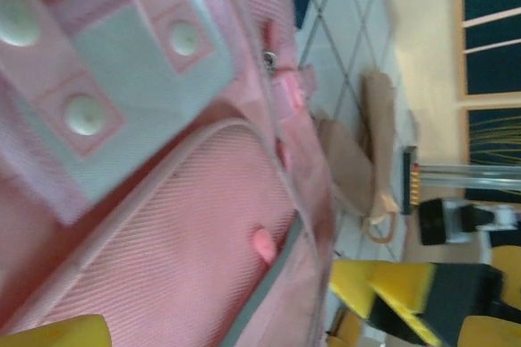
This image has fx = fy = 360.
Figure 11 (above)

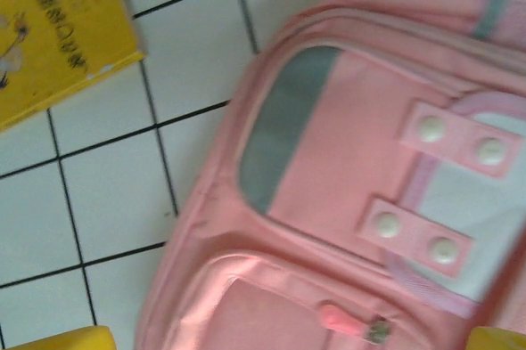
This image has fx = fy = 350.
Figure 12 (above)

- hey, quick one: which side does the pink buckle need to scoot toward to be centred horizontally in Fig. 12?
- left
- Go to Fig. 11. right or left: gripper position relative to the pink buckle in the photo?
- right
